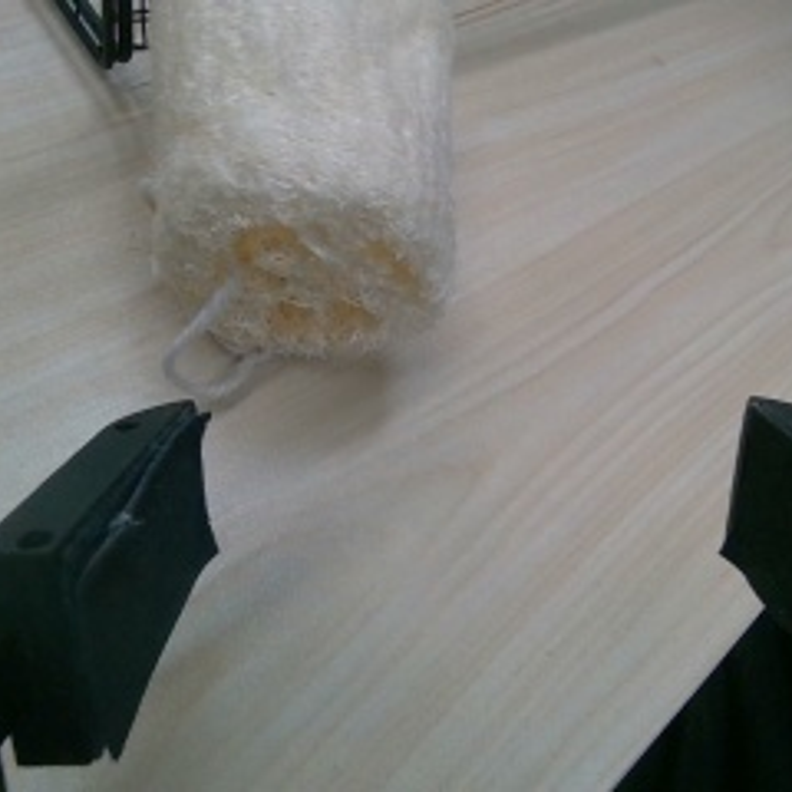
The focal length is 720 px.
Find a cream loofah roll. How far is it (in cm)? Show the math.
Pixel: (298, 176)
Edges: (150, 178), (447, 178)
Size in pixels = 447 − 150 = 297 px
Physical size ≈ 5.5 cm
Depth = focal length × physical size ÷ size in pixels = 720 × 5.5 ÷ 297 = 13.3 cm
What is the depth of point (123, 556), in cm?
7.3
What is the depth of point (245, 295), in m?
0.141
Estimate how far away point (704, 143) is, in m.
0.252
